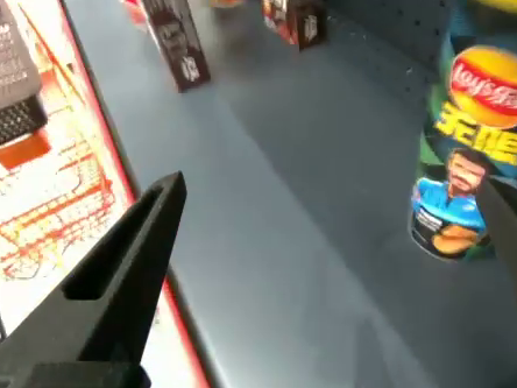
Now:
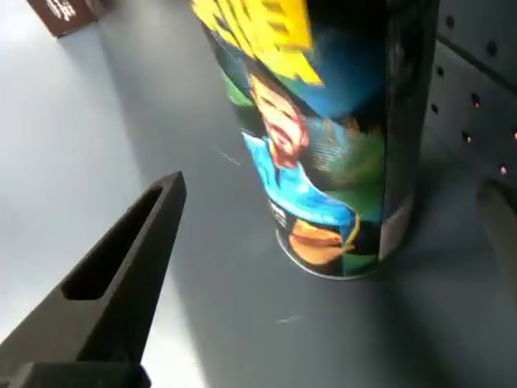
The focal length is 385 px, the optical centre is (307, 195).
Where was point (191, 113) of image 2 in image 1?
[313, 154]
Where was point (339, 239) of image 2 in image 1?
[476, 236]
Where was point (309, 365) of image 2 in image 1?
[447, 313]
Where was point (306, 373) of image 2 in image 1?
[447, 318]
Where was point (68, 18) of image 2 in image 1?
[193, 79]
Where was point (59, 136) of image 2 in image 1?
[213, 172]
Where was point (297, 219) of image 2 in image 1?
[453, 225]
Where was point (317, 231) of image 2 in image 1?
[465, 231]
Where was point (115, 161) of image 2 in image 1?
[267, 189]
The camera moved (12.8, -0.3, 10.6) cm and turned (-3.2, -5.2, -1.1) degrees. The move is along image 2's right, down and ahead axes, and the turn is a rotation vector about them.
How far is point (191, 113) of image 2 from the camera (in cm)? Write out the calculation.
In image 1: (313, 154)
Lens distortion: small
Corrected for the turn = (313, 154) rotated by (3.2, 5.2, 1.1) degrees = (349, 132)
Disparity in x = 349 − 191 = 158 px
Pixels from centre = 349 − 307 = 42 px
Depth = (focal length × move right − pixels from centre × move ahead) ÷ disparity = (385 × 12.8 − 42 × 10.6) ÷ 158 = (4928 − 445.2) ÷ 158 = 4482.8 ÷ 158 = 28.4 cm
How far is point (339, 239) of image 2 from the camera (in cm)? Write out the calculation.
In image 1: (476, 236)
Lens distortion: small
Corrected for the turn = (476, 236) rotated by (3.2, 5.2, 1.1) degrees = (518, 219)
Disparity in x = 518 − 339 = 179 px
Pixels from centre = 518 − 307 = 211 px
Depth = (focal length × move right − pixels from centre × move ahead) ÷ disparity = (385 × 12.8 − 211 × 10.6) ÷ 179 = (4928 − 2236.6) ÷ 179 = 2691.4 ÷ 179 = 15.0 cm
